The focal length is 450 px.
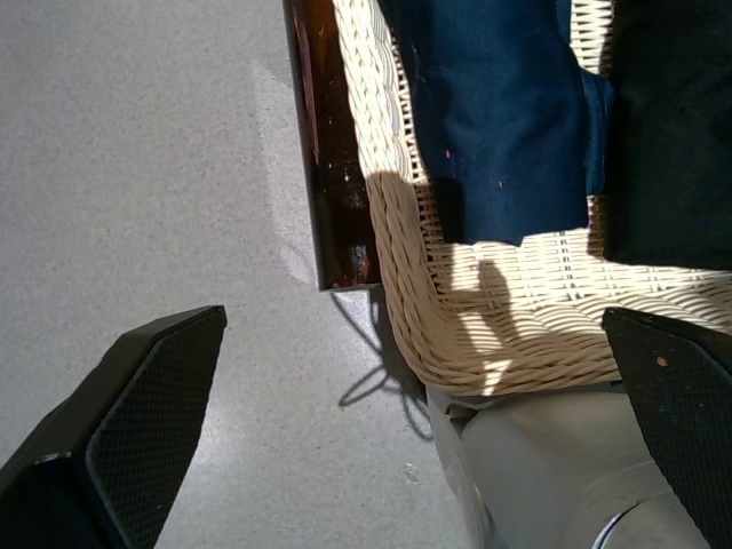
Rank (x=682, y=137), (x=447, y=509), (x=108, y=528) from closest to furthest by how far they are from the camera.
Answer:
1. (x=108, y=528)
2. (x=682, y=137)
3. (x=447, y=509)

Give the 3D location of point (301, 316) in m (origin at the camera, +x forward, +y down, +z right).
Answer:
(0.633, 0.053, -0.086)

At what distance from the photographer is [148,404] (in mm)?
78

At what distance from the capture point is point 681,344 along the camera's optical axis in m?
0.079

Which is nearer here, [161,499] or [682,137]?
[161,499]

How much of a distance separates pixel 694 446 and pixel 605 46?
0.284 metres

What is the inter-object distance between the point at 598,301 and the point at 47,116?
0.834 m

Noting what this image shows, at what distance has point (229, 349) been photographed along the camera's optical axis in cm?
64.9

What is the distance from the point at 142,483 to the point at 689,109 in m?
0.299

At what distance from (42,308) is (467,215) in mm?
729

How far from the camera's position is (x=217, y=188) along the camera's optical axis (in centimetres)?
66.1

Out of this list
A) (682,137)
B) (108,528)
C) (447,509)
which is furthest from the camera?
(447,509)

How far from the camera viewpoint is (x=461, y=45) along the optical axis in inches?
9.71

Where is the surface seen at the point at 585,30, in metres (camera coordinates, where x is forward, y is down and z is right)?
(0.277, -0.155, 0.138)

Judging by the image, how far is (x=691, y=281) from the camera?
0.280 metres

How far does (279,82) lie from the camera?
25.47 inches

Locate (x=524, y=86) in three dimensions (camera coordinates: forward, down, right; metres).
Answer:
(0.246, -0.106, 0.089)

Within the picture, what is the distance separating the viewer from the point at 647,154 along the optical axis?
0.838 ft

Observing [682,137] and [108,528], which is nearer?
[108,528]

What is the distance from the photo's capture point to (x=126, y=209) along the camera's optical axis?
68.7 centimetres

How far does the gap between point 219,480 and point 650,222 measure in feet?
2.066

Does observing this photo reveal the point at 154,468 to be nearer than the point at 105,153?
Yes

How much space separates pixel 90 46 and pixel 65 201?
251mm
